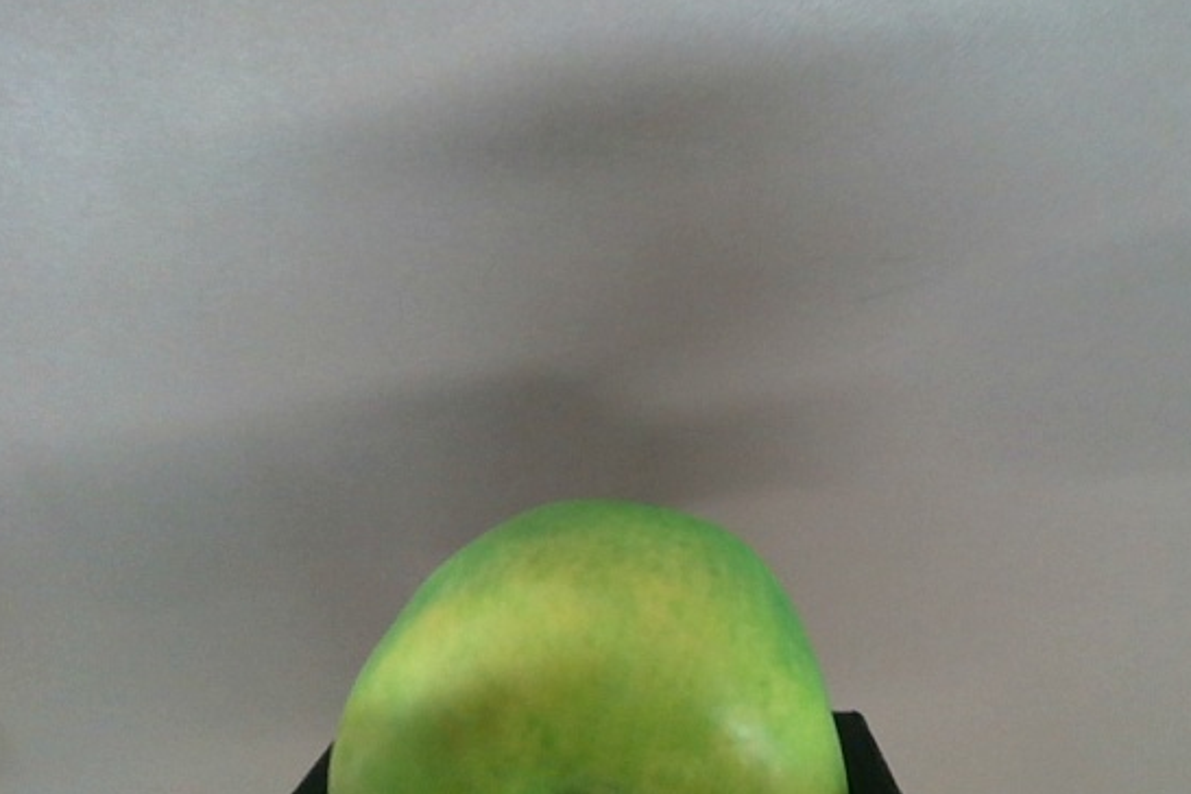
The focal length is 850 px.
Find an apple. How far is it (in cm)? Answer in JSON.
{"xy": [587, 760], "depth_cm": 11.0}
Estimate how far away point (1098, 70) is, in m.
0.23
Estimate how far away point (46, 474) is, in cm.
34.4
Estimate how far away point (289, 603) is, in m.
0.36
